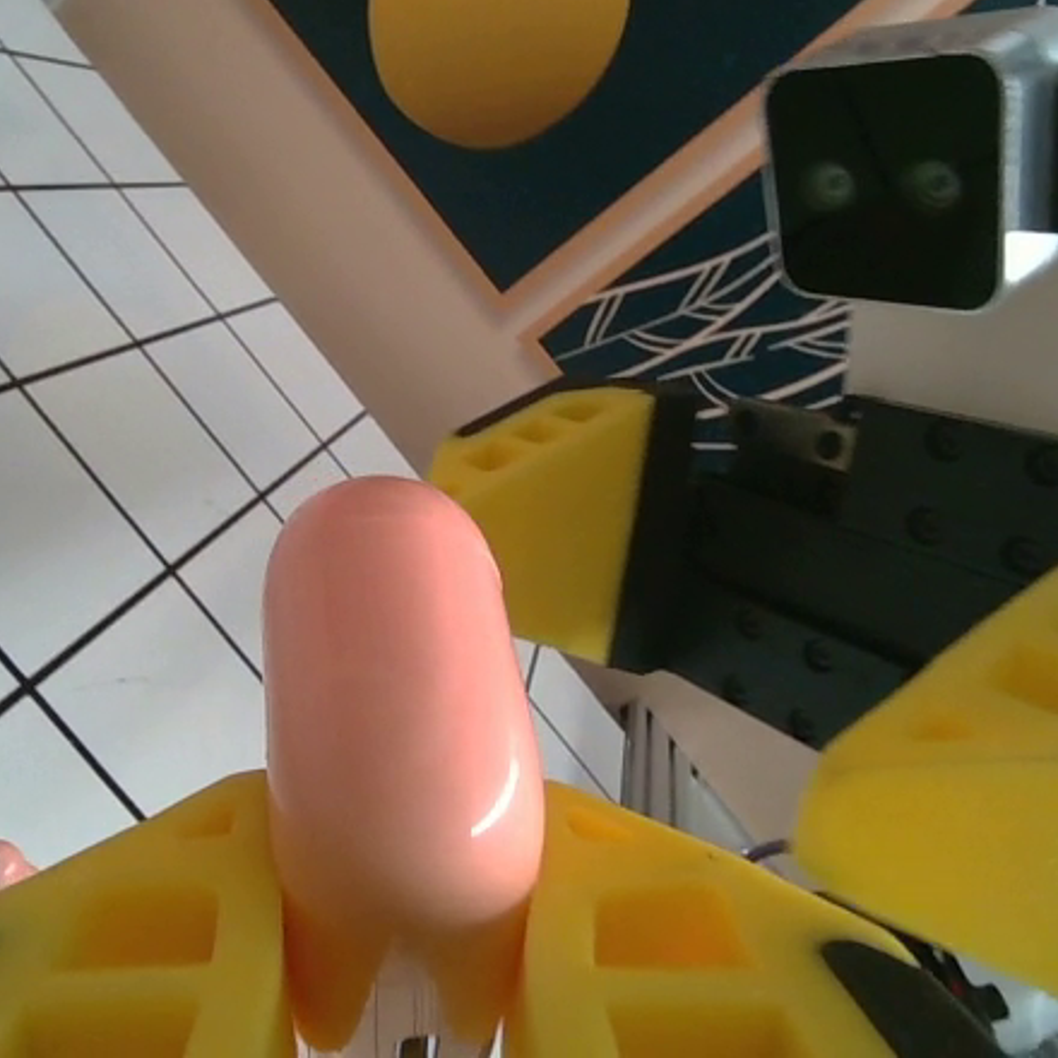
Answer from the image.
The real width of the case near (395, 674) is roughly 2.1 centimetres.
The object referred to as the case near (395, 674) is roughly 3.6 centimetres long.
